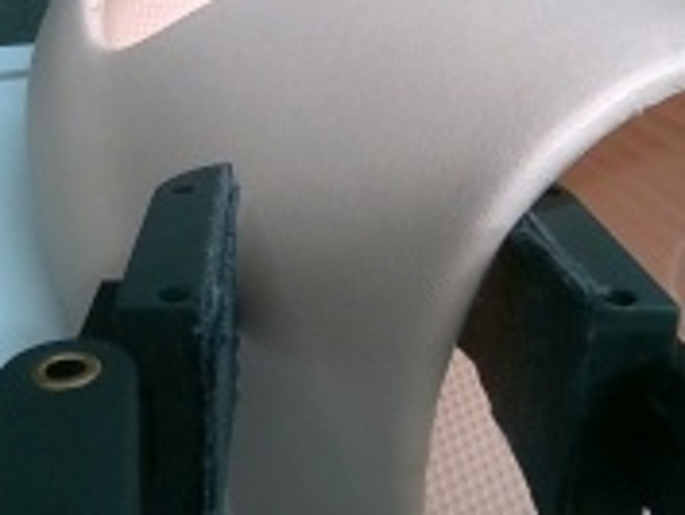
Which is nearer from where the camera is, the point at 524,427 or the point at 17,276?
the point at 524,427

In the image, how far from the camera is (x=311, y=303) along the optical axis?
0.092 meters

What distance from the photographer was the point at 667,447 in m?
0.074

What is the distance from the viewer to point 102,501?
0.055 metres

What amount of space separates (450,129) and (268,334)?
1.21 inches

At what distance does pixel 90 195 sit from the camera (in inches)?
5.36

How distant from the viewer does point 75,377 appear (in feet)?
0.222

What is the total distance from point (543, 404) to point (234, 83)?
57mm

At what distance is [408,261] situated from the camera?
0.278 feet

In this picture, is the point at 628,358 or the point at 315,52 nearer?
the point at 628,358

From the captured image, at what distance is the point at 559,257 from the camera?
8.1cm

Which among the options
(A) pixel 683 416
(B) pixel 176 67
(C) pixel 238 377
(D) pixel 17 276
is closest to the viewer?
(A) pixel 683 416

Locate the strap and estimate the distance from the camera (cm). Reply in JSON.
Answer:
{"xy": [470, 102], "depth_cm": 8.8}

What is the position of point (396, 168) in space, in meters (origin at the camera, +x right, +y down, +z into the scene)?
(0.006, -0.009, 0.088)

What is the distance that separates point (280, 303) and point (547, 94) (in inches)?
1.43

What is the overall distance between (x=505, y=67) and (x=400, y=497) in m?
0.046

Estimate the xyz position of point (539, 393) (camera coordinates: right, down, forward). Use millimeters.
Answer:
(18, 13, 82)

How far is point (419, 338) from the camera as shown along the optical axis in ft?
0.274
